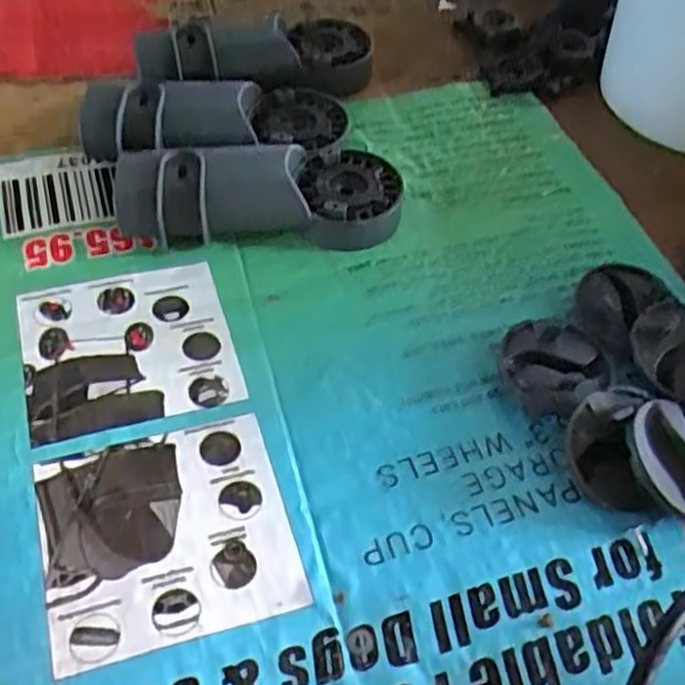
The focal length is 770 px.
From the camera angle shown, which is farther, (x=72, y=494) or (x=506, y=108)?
(x=506, y=108)

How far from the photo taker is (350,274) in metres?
0.439

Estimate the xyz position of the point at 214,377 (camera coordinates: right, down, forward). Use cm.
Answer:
(-6.6, 1.8, 39.3)

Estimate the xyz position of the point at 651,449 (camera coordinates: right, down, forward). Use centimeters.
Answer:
(13.7, 4.7, 34.2)

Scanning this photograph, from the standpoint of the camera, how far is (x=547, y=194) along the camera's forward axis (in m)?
0.490

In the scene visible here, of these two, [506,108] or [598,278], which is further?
[506,108]

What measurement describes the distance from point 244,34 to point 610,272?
315 mm

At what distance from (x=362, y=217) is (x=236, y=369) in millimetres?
120

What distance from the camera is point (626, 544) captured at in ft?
1.126

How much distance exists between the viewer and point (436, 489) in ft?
1.171

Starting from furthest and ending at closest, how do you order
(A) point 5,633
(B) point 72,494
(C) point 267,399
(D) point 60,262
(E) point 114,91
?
(E) point 114,91
(D) point 60,262
(C) point 267,399
(B) point 72,494
(A) point 5,633

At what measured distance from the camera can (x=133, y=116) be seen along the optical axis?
0.487 m

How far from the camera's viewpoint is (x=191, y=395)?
1.262 ft

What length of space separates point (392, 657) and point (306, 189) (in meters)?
0.265

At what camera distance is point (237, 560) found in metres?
0.332

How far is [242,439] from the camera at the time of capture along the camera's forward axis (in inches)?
14.57

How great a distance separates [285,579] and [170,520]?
2.27 inches

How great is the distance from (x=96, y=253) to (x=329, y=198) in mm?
138

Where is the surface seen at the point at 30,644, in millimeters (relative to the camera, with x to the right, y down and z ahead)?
(-124, 121, 306)

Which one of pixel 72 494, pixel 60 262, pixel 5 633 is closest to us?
pixel 5 633

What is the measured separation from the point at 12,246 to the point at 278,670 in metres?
0.289

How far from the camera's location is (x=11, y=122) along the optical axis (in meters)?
0.550

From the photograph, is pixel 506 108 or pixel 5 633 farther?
pixel 506 108
